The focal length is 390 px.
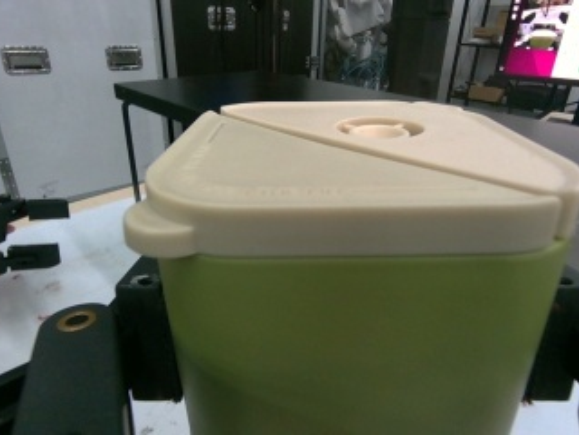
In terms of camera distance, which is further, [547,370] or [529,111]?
[529,111]

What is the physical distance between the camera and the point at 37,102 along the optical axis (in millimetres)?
1655

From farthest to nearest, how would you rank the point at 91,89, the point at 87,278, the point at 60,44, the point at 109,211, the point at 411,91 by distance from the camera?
1. the point at 411,91
2. the point at 91,89
3. the point at 60,44
4. the point at 109,211
5. the point at 87,278

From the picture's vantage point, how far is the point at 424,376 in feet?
0.202

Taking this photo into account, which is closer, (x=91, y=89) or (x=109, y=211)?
(x=109, y=211)

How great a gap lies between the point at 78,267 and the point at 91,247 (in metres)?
0.047

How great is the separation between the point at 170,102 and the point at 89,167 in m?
1.773

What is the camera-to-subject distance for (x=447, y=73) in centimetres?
270.4

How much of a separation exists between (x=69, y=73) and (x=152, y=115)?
0.397 meters

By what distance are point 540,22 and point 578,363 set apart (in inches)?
58.84

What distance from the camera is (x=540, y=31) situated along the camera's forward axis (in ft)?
3.979

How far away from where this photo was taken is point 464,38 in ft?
8.891

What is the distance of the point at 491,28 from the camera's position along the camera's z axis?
262.5 centimetres

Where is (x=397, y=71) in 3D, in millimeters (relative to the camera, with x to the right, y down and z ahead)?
(634, -856, 2290)

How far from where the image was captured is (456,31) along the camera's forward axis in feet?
8.623

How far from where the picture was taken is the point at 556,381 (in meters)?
0.076

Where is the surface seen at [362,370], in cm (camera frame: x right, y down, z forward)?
(1.1, 2.4, 6.1)
